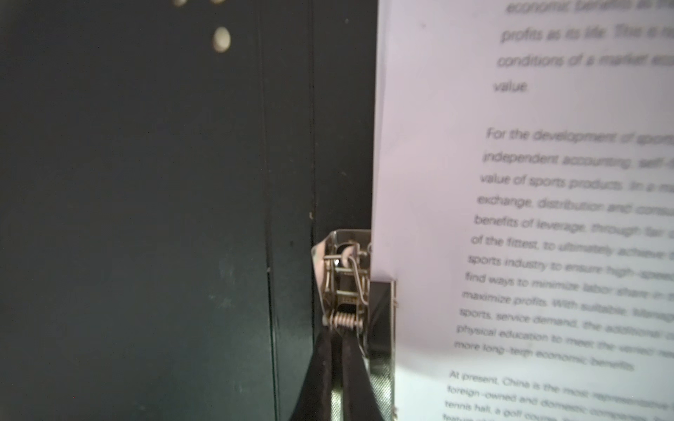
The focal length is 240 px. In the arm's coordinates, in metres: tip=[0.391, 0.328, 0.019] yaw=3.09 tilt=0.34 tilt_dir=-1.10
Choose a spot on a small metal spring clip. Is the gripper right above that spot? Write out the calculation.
Small metal spring clip: at (347, 277)
Where the gripper would land: (335, 331)
Offset right in the image ≈ 0.005 m
Offset up in the image ≈ 0.026 m
Image right, in the arm's axes = (cos(yaw), sin(yaw)) = (cos(3.09), sin(3.09)) = (-0.999, 0.052)
Image up, in the arm's axes = (-sin(yaw), cos(yaw)) = (-0.052, -0.999)
Move = offset right × image right + offset up × image up = 0.005 × (-0.999, 0.052) + 0.026 × (-0.052, -0.999) = (-0.006, -0.026) m
Target = tip + move = (0.391, 0.328) + (-0.006, -0.026) = (0.385, 0.302) m
Distance to move = √((-0.006)² + (-0.026)²) = 0.027 m
Lined up (within 0.02 m)? 0.027 ≥ 0.02, so no
